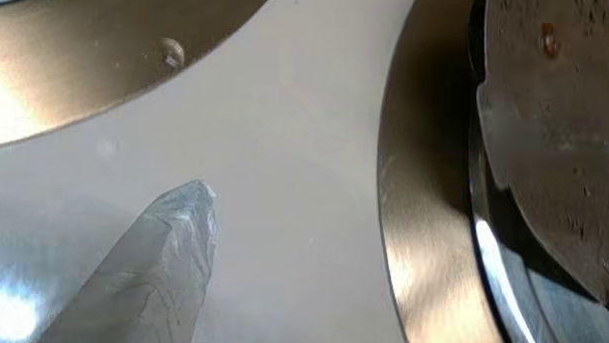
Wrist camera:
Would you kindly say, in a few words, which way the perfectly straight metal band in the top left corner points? That band is curved, not straight.
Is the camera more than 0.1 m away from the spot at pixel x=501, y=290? Yes
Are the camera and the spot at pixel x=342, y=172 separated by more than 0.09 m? Yes
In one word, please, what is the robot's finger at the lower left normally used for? Gripping
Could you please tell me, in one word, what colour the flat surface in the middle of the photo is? Grey
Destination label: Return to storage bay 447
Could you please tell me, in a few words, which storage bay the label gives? Storage bay 447
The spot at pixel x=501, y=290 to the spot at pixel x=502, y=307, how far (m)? Between the spot at pixel x=501, y=290 and the spot at pixel x=502, y=307, the distance is 0.006 m.
